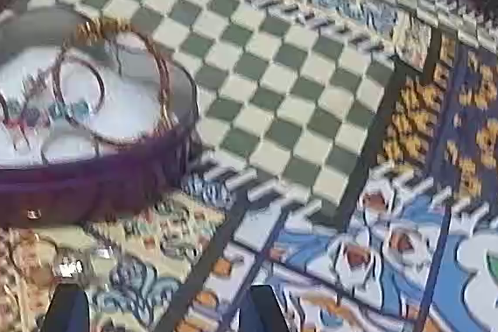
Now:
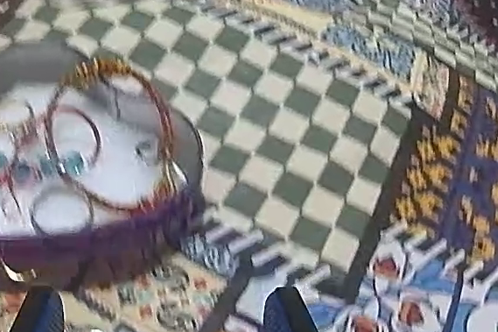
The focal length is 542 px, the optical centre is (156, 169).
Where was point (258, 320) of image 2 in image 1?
[255, 249]
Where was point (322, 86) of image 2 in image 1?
[309, 42]
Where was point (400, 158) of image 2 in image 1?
[385, 106]
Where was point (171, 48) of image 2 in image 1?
[167, 14]
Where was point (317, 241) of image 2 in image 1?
[308, 178]
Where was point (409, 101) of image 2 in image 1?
[392, 54]
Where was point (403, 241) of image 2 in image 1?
[391, 178]
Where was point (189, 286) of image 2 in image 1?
[189, 218]
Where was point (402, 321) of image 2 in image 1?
[392, 248]
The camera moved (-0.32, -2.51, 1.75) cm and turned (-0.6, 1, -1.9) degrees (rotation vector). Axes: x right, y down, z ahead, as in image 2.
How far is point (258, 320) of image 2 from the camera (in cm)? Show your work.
Same point in image 1: (255, 249)
Lens distortion: too large to triangulate
Estimated depth: about 18.7 cm
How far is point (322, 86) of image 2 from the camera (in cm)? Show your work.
Same point in image 1: (309, 42)
Lens distortion: too large to triangulate
Estimated depth: about 24.6 cm
